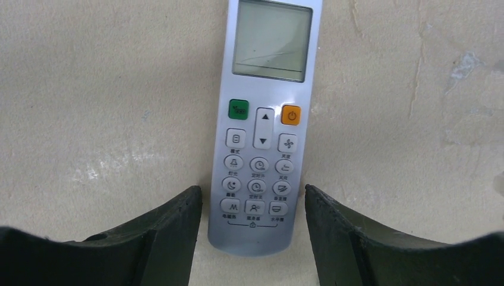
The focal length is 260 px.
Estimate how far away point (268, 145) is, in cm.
13.0
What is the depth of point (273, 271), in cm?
16.3
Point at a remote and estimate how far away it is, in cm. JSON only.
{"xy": [271, 32], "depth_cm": 12.6}
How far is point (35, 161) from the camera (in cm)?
14.2
